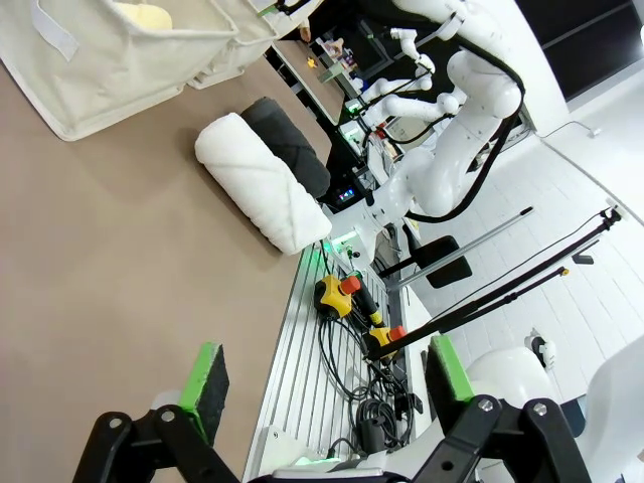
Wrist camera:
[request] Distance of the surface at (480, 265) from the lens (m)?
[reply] Roughly 2.761 metres.
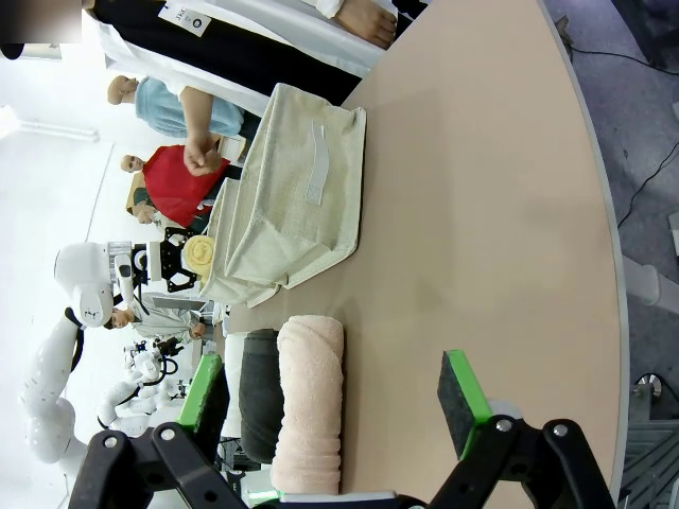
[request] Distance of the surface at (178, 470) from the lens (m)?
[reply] Roughly 0.079 metres.
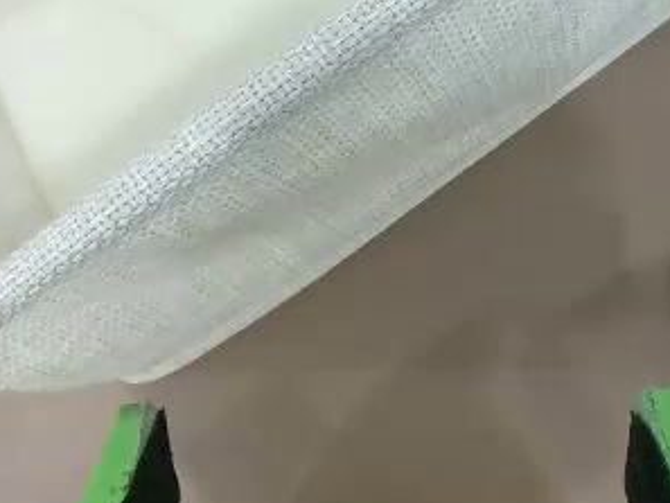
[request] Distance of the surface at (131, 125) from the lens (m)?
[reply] Roughly 0.262 metres.
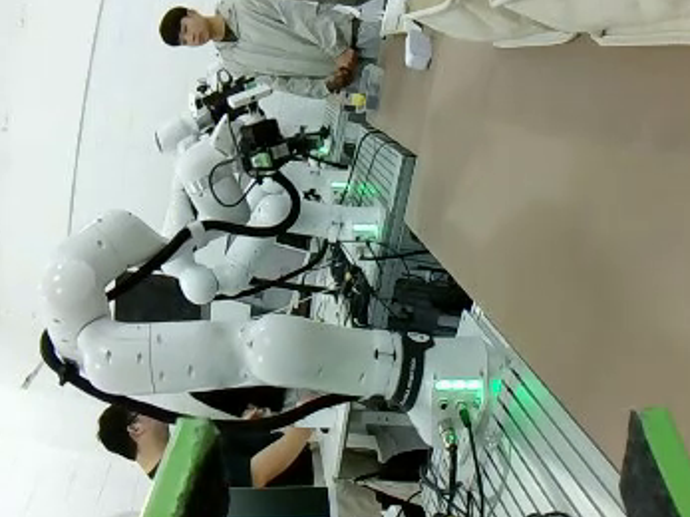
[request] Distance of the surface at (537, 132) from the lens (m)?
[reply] Roughly 0.744 metres.
